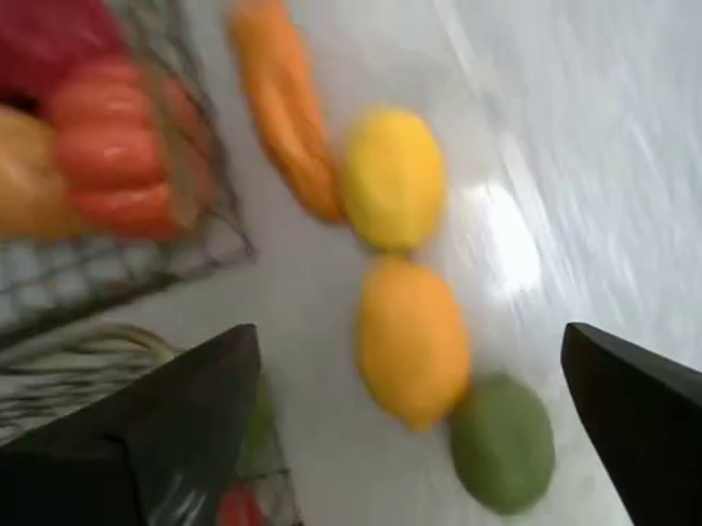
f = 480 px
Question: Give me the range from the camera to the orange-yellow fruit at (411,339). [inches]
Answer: 8.1

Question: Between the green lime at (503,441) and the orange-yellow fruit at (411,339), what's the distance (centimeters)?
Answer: 6.1

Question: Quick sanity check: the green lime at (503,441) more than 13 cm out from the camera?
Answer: Yes

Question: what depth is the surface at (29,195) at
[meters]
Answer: 0.236

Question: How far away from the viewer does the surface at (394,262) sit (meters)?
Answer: 0.225

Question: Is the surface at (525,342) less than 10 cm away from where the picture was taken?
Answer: No

